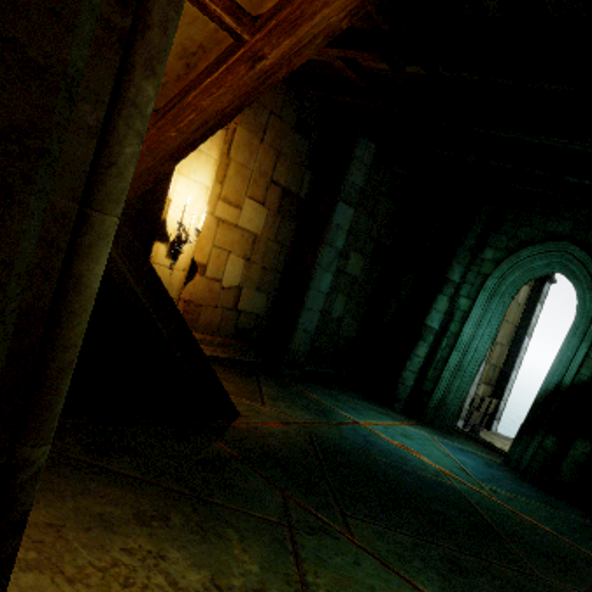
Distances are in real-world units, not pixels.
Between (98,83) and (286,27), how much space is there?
2808mm

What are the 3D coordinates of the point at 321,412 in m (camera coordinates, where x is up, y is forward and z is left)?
(-2.03, 9.33, -0.44)

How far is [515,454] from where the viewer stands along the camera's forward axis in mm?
10735

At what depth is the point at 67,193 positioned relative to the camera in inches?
42.2

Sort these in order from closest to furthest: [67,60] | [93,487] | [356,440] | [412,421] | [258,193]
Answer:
[67,60] → [93,487] → [356,440] → [258,193] → [412,421]

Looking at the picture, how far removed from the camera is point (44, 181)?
95cm

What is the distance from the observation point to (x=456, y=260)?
12.0 meters

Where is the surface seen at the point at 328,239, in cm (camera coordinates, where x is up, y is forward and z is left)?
(98, 1103, -63)

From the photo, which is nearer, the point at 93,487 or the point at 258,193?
the point at 93,487

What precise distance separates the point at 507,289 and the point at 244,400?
6.33 metres

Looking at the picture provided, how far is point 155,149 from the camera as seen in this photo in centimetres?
425

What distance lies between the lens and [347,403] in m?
10.9

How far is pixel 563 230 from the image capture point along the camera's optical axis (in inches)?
435

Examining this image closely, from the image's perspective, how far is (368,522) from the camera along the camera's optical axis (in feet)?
17.9

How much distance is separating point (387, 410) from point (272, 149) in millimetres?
5642

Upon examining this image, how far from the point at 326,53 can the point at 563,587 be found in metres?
7.13

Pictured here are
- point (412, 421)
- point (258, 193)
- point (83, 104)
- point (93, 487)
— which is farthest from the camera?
point (412, 421)

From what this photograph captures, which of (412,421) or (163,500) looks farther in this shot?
(412,421)

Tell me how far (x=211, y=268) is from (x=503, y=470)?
6.60 m

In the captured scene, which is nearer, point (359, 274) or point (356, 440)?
point (356, 440)

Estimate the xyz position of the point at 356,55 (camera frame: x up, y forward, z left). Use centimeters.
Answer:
(289, 767, -76)

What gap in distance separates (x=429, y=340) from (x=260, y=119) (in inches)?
219

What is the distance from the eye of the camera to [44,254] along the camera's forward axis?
3.51 ft
